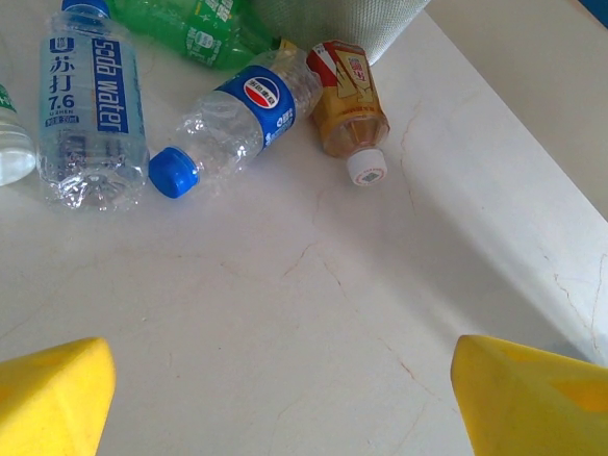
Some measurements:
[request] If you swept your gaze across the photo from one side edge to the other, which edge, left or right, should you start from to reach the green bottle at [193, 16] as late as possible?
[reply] right
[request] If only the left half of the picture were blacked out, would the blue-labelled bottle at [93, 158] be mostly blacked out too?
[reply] yes
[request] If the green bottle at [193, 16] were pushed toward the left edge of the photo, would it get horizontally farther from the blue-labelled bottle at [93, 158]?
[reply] no
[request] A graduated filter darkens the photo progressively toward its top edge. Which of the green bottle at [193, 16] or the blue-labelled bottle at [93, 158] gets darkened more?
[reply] the green bottle
